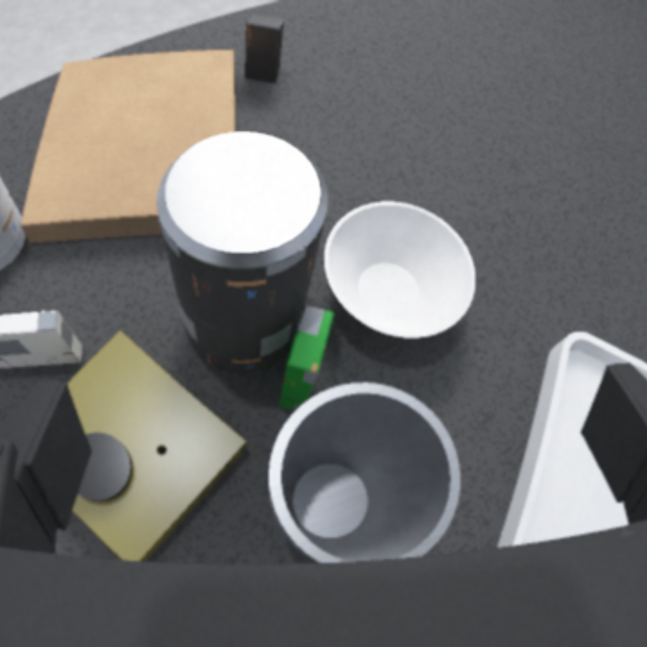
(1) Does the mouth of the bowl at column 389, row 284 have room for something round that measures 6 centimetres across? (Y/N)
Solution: Y
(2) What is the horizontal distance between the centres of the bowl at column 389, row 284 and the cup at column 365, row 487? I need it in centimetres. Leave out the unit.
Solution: 13
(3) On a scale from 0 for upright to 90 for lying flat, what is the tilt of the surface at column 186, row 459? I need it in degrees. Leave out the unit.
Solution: 90
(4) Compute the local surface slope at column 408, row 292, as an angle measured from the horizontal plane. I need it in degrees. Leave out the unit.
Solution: 1
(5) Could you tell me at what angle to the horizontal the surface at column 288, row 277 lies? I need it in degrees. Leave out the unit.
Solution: 90
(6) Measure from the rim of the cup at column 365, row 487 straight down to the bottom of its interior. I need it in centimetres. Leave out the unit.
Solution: 9
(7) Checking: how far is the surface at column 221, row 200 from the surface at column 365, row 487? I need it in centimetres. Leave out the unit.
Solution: 16
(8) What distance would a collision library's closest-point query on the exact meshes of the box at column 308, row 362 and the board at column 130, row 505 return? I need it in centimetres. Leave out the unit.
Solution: 3
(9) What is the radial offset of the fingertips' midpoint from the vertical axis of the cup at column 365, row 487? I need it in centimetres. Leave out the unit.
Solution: 2
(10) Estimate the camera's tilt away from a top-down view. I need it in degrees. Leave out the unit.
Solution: 26
